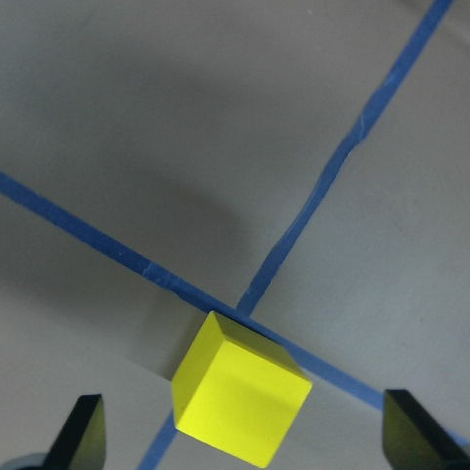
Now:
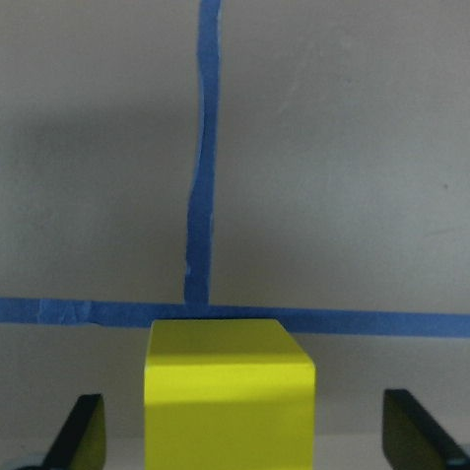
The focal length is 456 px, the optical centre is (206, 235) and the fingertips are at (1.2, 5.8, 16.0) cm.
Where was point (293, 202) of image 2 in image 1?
[331, 283]
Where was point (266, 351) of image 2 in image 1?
[286, 364]
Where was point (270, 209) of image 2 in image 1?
[315, 279]
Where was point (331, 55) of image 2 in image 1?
[398, 210]
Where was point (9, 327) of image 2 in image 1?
[122, 268]
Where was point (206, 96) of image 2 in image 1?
[316, 195]
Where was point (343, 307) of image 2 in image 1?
[326, 360]
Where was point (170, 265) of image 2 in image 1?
[240, 282]
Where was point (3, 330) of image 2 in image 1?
[117, 267]
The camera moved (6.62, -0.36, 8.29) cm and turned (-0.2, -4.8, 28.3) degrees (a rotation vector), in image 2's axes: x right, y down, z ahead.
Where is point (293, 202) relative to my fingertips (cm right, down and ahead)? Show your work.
Same point in image 1: (331, 283)
Lens distortion: small
Without the rotation = (331, 283) rotated by (0.2, 4.8, -28.3) degrees = (379, 207)
Shift in x = 379 - 293 = 86 px
Pixels from centre = 379 - 206 = 173 px
Depth = (focal length * move right - pixels from centre * move ahead) / shift = (456 * 6.62 - 173 * 8.29) / 86 = (3018.72 - 1434.17) / 86 = 1584.55 / 86 = 18.4 cm
Right of the camera = (x - centre x) * depth / focal length = (293 - 206) * 18.4 / 456 = 3.5 cm
Down from the camera = (y - centre y) * depth / focal length = (202 - 235) * 18.4 / 456 = -1.3 cm
Offset = (right, down, depth) - fingertips = (3.5, -1.3, 18.4) - (1.2, 5.8, 16.0) = (2.3, -7.1, 2.4) cm
Between the fingers? no
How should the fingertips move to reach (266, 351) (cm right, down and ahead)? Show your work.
Same point in image 1: (286, 364)
Lens distortion: small
Without the rotation = (286, 364) rotated by (0.2, 4.8, -28.3) degrees = (377, 301)
Shift in x = 377 - 266 = 111 px
Pixels from centre = 377 - 206 = 171 px
Depth = (focal length * move right - pixels from centre * move ahead) / shift = (456 * 6.62 - 171 * 8.29) / 111 = (3018.72 - 1417.59) / 111 = 1601.13 / 111 = 14.4 cm
Right of the camera = (x - centre x) * depth / focal length = (266 - 206) * 14.4 / 456 = 1.9 cm
Down from the camera = (y - centre y) * depth / focal length = (351 - 235) * 14.4 / 456 = 3.7 cm
Offset = (right, down, depth) - fingertips = (1.9, 3.7, 14.4) - (1.2, 5.8, 16.0) = (0.7, -2.1, -1.6) cm
Between the fingers? no
